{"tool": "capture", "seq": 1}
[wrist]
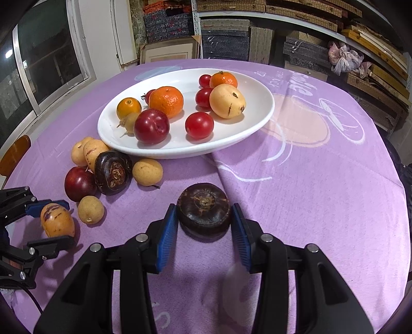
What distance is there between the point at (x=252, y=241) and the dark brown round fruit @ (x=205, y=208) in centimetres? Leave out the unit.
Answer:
4.3
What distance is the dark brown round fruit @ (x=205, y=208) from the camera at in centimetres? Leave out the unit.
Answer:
11.0
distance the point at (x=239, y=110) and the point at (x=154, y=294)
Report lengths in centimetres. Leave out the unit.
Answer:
20.9
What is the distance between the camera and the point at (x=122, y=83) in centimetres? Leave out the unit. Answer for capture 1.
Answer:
42.0
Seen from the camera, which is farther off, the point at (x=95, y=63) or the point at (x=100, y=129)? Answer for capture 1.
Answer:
point at (x=95, y=63)
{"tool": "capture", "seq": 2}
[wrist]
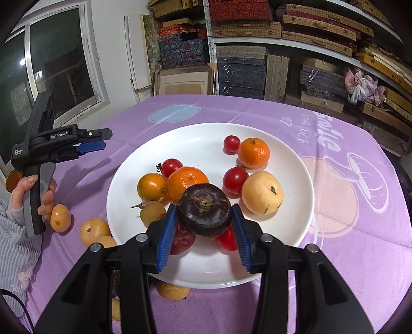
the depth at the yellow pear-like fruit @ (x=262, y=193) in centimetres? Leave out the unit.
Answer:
14.7
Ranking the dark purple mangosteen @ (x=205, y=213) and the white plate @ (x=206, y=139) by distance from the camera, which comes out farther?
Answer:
white plate
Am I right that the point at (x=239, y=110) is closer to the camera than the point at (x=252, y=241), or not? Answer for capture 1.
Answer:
no
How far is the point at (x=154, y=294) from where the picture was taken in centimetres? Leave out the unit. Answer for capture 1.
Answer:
8.8
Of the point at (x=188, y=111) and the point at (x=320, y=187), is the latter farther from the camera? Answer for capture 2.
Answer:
no
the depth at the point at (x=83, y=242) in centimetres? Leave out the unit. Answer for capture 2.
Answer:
13.7
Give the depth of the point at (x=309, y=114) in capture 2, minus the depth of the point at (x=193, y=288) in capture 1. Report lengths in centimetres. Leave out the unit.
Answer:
30.1
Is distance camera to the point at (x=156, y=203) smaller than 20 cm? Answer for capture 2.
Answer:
yes
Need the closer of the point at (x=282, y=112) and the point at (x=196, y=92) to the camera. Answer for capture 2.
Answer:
point at (x=282, y=112)
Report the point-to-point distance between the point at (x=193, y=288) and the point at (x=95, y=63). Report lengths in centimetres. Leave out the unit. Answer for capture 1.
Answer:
160.1
